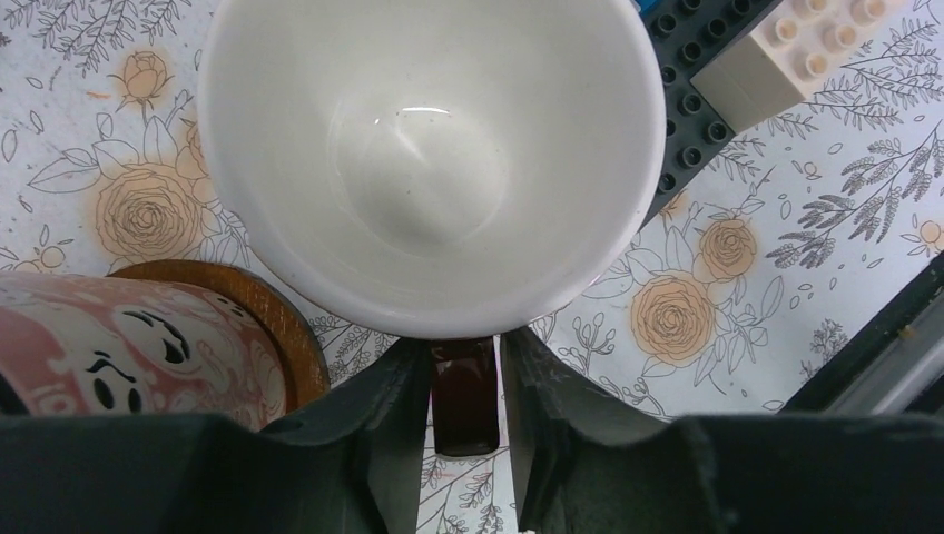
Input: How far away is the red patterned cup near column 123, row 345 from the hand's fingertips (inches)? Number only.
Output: 3.4
